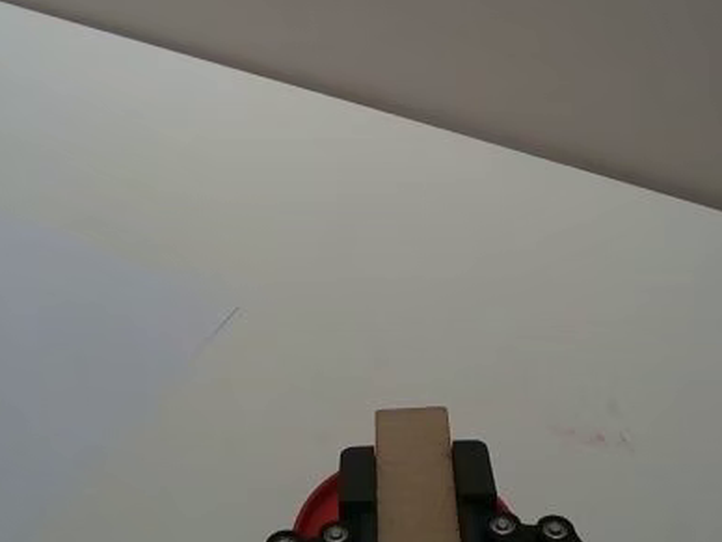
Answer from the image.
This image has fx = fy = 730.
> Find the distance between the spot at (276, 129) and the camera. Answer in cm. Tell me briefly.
Depth: 39 centimeters.
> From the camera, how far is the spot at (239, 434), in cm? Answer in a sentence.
Its depth is about 23 centimeters.
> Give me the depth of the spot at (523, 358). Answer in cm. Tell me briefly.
27 centimeters.
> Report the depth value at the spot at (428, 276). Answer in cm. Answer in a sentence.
It's 31 centimeters away.
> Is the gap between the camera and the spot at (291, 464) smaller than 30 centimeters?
Yes
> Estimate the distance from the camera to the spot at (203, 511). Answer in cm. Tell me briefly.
21 centimeters from the camera.
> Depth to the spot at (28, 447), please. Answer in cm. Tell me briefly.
Around 22 centimeters.
